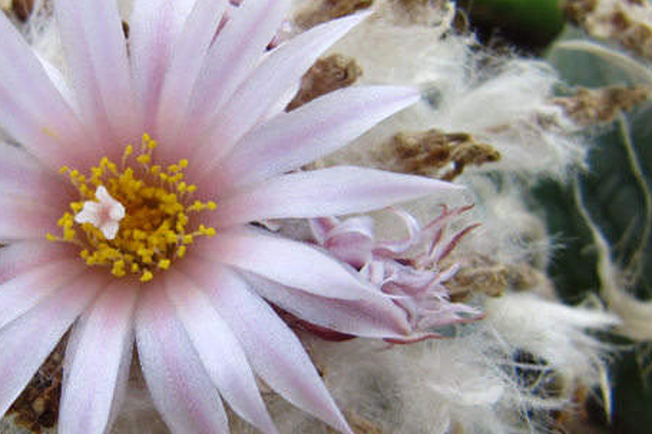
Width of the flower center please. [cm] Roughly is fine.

The flower center is approximately 1 centimeter in width.

